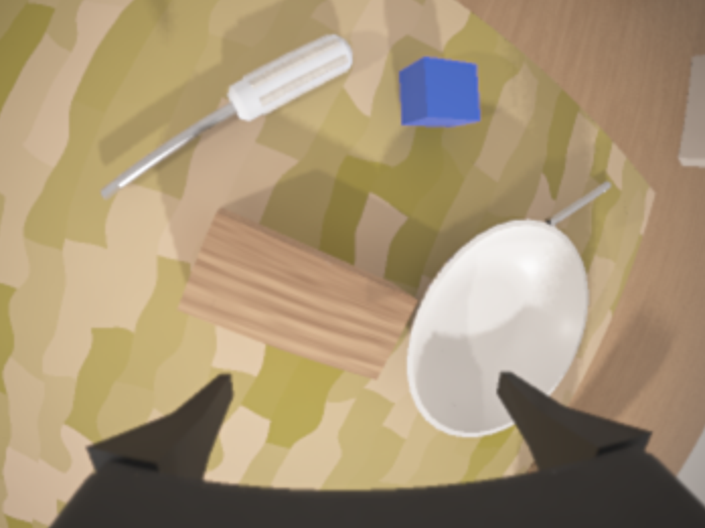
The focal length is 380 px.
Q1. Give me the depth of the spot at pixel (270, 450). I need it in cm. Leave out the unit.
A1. 20.9

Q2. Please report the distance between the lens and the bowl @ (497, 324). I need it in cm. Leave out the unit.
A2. 23.1

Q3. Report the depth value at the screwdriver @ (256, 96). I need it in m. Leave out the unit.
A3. 0.150

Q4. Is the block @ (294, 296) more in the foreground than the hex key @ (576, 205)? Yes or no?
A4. Yes.

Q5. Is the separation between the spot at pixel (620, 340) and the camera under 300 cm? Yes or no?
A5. Yes.

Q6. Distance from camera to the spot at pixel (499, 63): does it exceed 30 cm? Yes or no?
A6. No.

